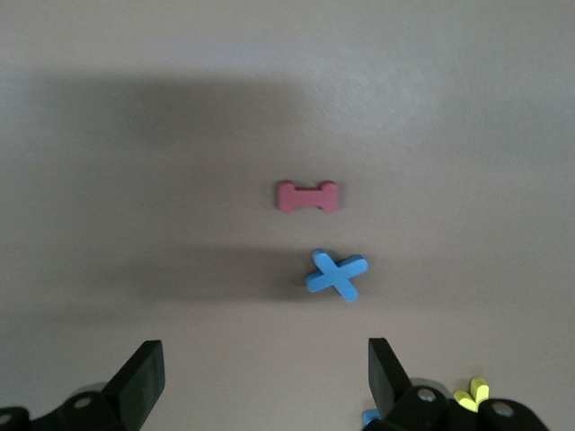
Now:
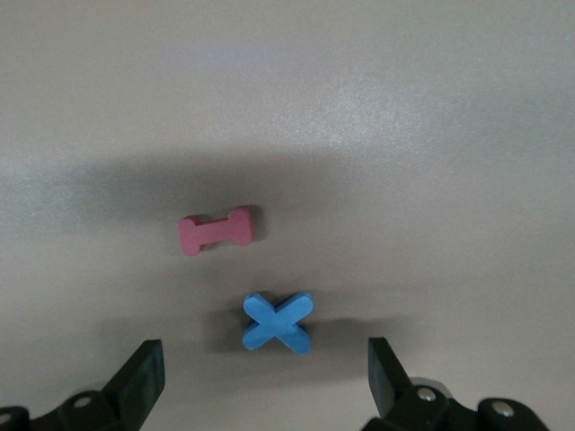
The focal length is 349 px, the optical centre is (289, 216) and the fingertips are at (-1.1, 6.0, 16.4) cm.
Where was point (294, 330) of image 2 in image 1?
[348, 282]
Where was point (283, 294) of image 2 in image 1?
[345, 254]
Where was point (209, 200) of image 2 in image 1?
[306, 170]
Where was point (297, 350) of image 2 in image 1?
[346, 297]
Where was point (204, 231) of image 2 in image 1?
[300, 196]
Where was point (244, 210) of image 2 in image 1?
[336, 186]
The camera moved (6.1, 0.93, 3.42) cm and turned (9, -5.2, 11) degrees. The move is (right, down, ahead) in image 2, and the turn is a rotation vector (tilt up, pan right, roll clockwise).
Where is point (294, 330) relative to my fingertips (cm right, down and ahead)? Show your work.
In image 1: (348, 282)
Lens distortion: small
Corrected for the turn = (348, 282) rotated by (-9, 5.2, -11) degrees = (402, 326)
Disparity in x = 402 − 294 = 108 px
Pixels from centre = 402 − 289 = 113 px
Depth = (focal length × move right − pixels from centre × move ahead) ÷ disparity = (349 × 6.1 − 113 × 3.42) ÷ 108 = (2128.9 − 386.46) ÷ 108 = 1742.44 ÷ 108 = 16.1 cm
Right of the camera = (x − centre x) × depth ÷ focal length = (294 − 289) × 16.1 ÷ 349 = 0.2 cm
Down from the camera = (y − centre y) × depth ÷ focal length = (330 − 216) × 16.1 ÷ 349 = 5.3 cm
From the fingertips = (right, down, depth) − fingertips = (0.2, 5.3, 16.1) − (-1.1, 6.0, 16.4) = (1.3, -0.7, -0.3) cm
Between the fingers? yes
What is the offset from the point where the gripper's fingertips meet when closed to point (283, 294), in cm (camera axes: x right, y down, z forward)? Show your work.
In image 1: (345, 254)
Lens distortion: small
Corrected for the turn = (345, 254) rotated by (-9, 5.2, -11) degrees = (392, 297)
Disparity in x = 392 − 283 = 109 px
Pixels from centre = 392 − 289 = 103 px
Depth = (focal length × move right − pixels from centre × move ahead) ÷ disparity = (349 × 6.1 − 103 × 3.42) ÷ 109 = (2128.9 − 352.26) ÷ 109 = 1776.64 ÷ 109 = 16.3 cm
Right of the camera = (x − centre x) × depth ÷ focal length = (283 − 289) × 16.3 ÷ 349 = -0.3 cm
Down from the camera = (y − centre y) × depth ÷ focal length = (294 − 216) × 16.3 ÷ 349 = 3.6 cm
From the fingertips = (right, down, depth) − fingertips = (-0.3, 3.6, 16.3) − (-1.1, 6.0, 16.4) = (0.8, -2.4, -0.1) cm
Between the fingers? no
